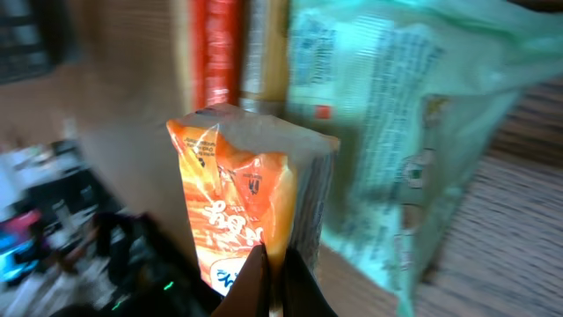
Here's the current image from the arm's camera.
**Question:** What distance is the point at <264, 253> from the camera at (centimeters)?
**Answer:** ~8.9 cm

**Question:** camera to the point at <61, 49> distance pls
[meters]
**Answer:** ~0.379 m

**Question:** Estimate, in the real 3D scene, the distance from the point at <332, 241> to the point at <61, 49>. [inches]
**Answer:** ~17.4 in

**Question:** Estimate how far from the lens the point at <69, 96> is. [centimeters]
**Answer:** ~55.3 cm

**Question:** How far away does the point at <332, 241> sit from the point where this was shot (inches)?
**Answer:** ~5.1 in

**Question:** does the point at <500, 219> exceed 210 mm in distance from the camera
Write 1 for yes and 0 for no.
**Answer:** 0

